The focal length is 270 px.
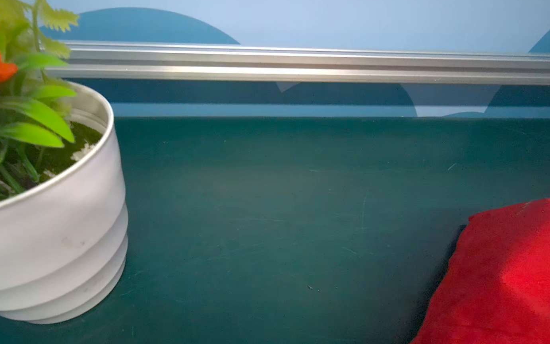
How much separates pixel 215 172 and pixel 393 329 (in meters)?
0.212

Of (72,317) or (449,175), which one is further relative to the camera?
(449,175)

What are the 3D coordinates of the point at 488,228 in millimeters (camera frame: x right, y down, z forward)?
(170, 45, 242)

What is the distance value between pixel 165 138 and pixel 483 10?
1.424 ft

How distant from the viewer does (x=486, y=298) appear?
0.157 meters

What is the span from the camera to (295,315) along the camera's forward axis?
18.7cm

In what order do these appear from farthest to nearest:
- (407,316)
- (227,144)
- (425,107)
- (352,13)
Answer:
(425,107) > (352,13) > (227,144) > (407,316)

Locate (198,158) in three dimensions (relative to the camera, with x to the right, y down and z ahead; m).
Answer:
(-0.093, -0.014, 0.312)

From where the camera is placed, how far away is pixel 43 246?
102 mm

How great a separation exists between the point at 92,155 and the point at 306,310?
0.556 ft

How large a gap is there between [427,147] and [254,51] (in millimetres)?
261

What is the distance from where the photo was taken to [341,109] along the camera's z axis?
44.6 cm

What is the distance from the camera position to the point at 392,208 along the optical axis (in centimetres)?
29.9

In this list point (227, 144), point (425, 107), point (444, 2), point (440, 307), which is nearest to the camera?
point (440, 307)

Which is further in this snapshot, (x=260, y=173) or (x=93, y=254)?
(x=260, y=173)

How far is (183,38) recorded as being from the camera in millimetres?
335

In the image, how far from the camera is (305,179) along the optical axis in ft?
1.029

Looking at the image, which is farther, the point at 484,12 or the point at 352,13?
the point at 484,12

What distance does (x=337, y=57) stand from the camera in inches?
13.98

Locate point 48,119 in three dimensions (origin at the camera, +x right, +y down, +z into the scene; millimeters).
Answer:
(-88, -19, 95)

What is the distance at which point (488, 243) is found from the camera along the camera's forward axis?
0.722ft

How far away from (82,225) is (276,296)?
0.463 ft

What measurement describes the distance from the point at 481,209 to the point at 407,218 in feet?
0.301
